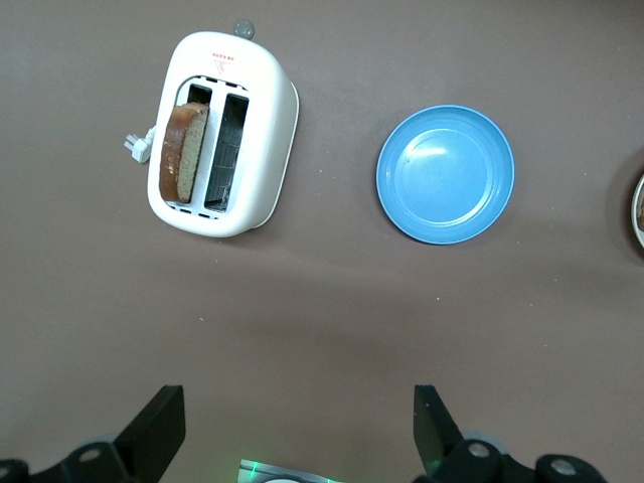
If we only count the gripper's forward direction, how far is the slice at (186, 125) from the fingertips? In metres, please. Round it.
roughly 0.23 metres

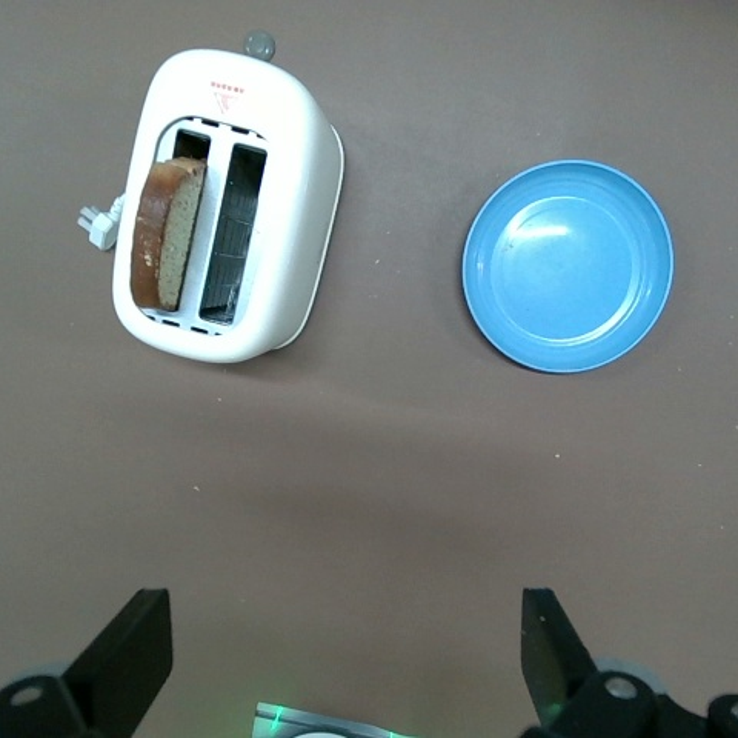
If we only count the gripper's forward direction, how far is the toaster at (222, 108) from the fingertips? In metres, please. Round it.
roughly 0.27 metres

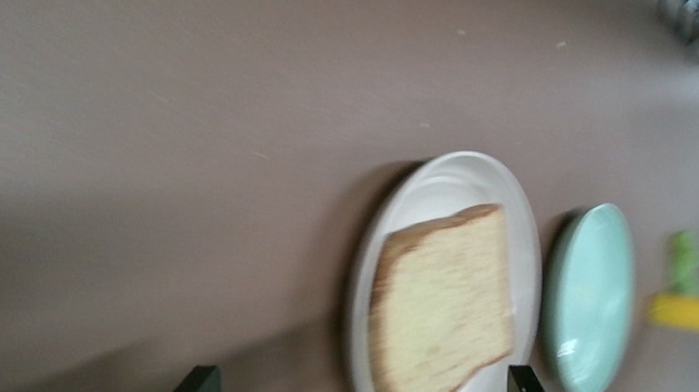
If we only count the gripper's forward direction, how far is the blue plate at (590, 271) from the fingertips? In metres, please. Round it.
roughly 0.37 metres

